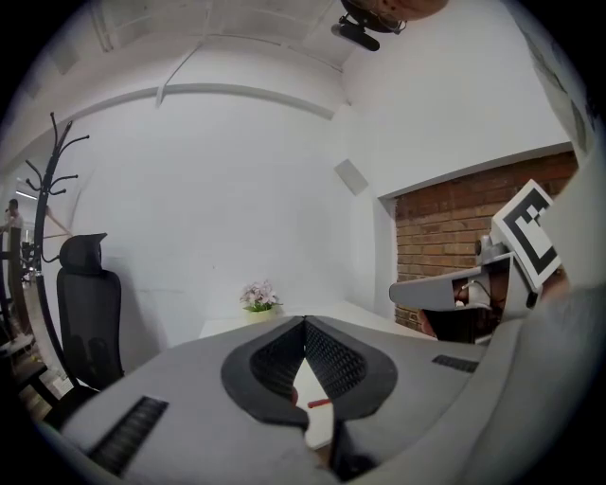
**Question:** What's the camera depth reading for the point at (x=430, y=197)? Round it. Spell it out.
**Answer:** Sixty-seven centimetres.

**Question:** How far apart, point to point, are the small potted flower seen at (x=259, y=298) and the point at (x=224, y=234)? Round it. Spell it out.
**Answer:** Thirty-six centimetres.

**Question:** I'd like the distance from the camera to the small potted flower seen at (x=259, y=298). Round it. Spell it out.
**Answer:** Fifty-seven centimetres.

